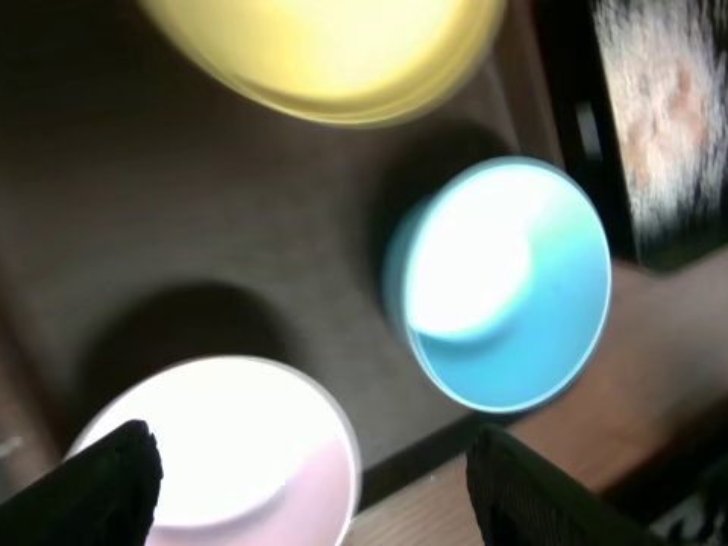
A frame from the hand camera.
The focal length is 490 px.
**If you want to line up with the pale blue bowl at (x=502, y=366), is it a left or a right move?**
Right

**Distance from the jaw tips to the pale blue bowl along the approach axis? I need it in meters.**
0.147m

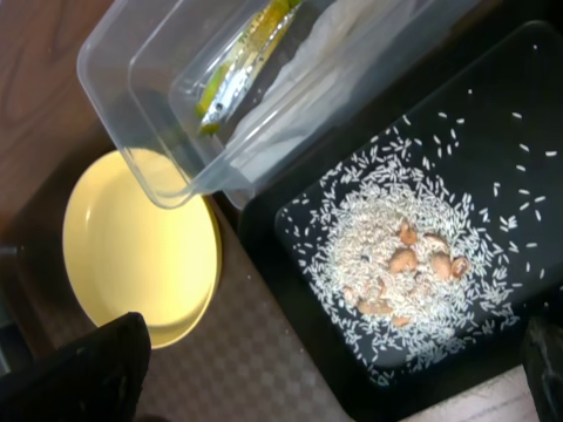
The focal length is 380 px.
**If you want to line up with the yellow plate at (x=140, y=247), is it a left or a right move?**
Left

**Distance from the jaw tips to the yellow plate along the approach axis? I need it in meters.**
0.247m

